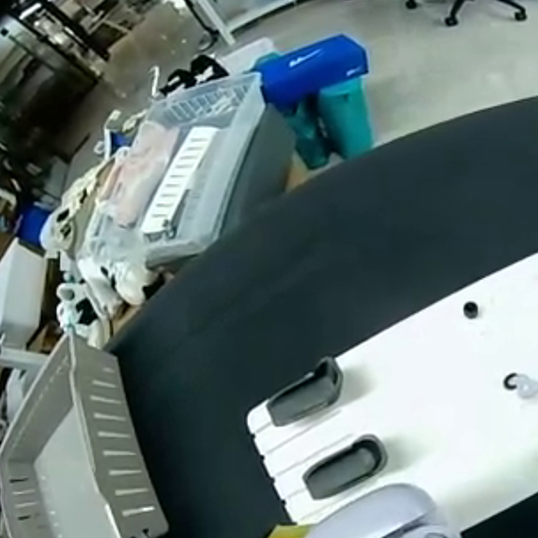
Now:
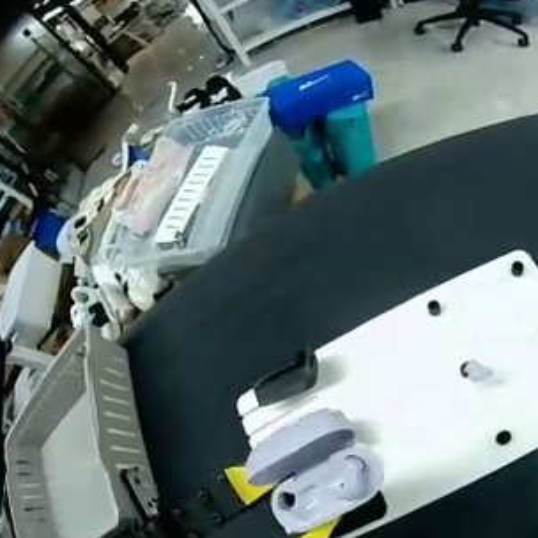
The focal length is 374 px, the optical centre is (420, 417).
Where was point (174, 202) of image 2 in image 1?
[160, 189]
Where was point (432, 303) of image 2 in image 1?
[469, 304]
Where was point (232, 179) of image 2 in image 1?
[223, 161]
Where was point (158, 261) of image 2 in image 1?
[146, 252]
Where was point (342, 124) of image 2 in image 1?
[335, 100]
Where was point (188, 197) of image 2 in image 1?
[176, 182]
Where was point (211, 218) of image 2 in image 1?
[202, 204]
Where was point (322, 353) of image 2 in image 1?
[345, 361]
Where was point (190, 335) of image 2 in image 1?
[187, 340]
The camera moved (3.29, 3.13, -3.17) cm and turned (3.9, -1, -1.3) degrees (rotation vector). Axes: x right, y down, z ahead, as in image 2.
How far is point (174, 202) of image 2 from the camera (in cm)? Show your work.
Same point in image 1: (160, 189)
Lens distortion: too large to triangulate
Depth by eye ≈ 52.0 cm
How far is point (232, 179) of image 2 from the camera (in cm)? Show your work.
Same point in image 1: (223, 161)
Lens distortion: too large to triangulate
Depth by eye ≈ 46.4 cm
